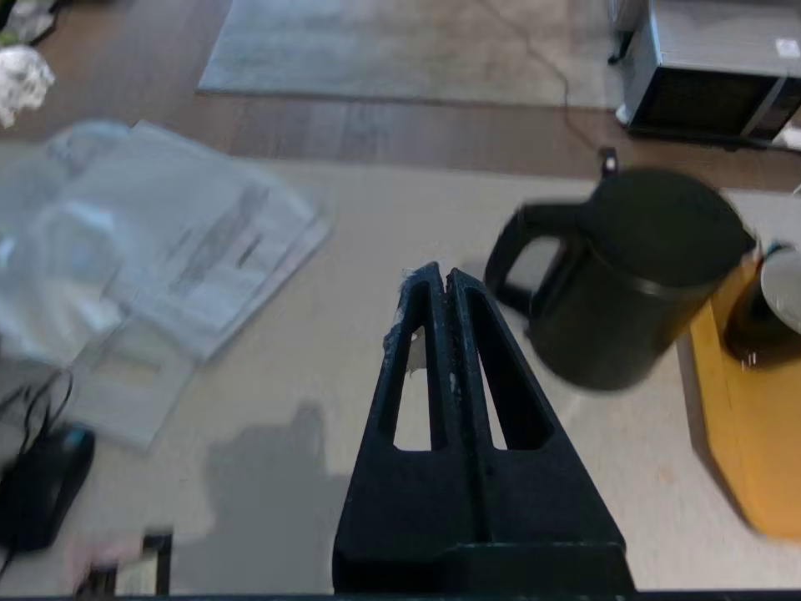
Determine the vector, in cm, from the camera's origin to the black mug, with components along x right, y down, z forward.
(19.2, -4.7, 40.1)
